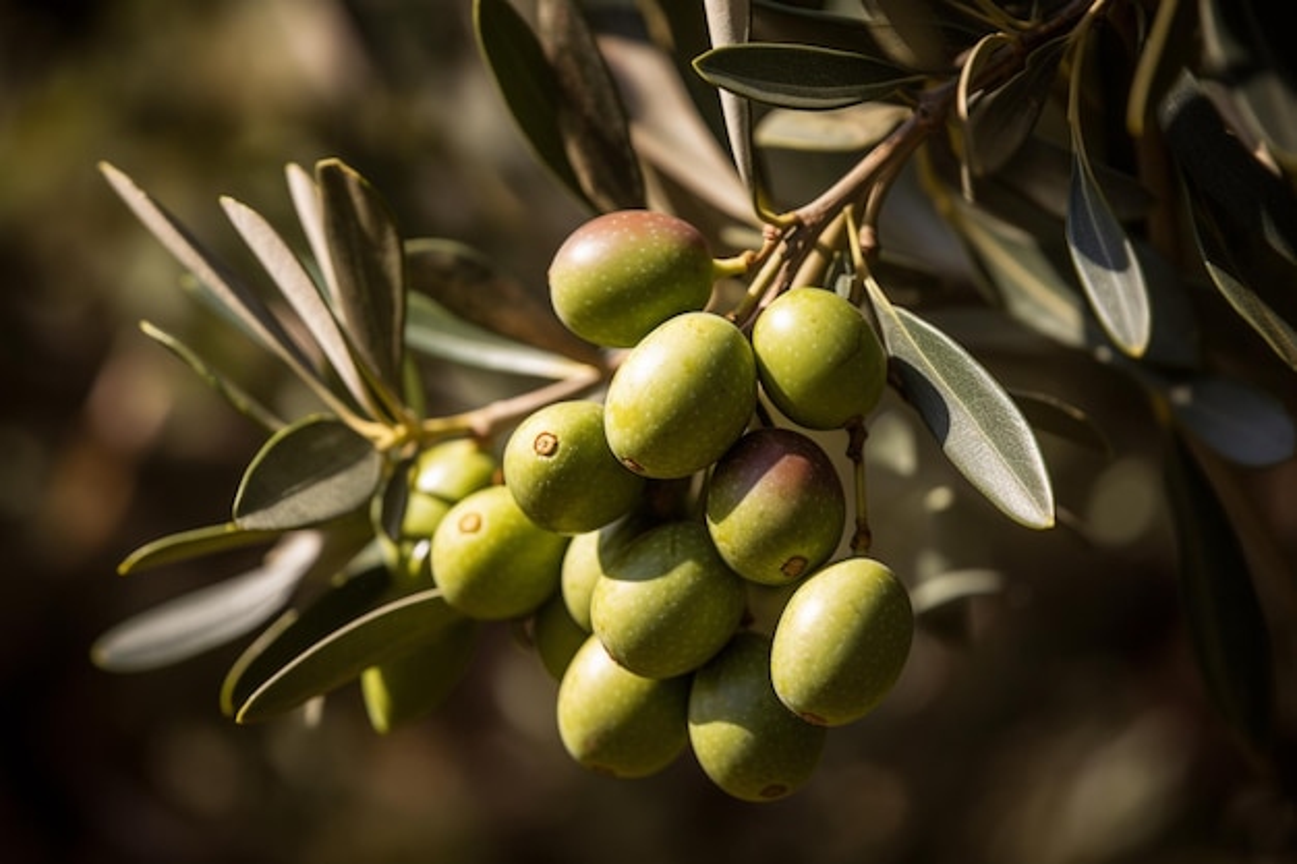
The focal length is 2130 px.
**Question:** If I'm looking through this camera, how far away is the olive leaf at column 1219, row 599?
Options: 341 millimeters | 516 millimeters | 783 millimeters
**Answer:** 341 millimeters

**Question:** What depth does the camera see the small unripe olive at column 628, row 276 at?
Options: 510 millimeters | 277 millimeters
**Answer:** 277 millimeters

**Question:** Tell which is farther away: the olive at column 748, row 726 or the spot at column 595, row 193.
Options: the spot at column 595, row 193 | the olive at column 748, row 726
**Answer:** the spot at column 595, row 193

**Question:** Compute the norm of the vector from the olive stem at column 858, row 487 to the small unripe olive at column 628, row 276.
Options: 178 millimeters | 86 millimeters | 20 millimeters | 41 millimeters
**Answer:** 41 millimeters

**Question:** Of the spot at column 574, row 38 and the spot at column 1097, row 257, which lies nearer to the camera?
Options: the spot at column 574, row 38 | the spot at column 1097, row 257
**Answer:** the spot at column 1097, row 257

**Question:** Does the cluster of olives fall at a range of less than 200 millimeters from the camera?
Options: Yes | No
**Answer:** No

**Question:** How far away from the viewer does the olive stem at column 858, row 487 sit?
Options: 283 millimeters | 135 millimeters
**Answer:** 283 millimeters

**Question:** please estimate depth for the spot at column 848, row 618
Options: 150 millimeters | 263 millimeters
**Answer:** 263 millimeters

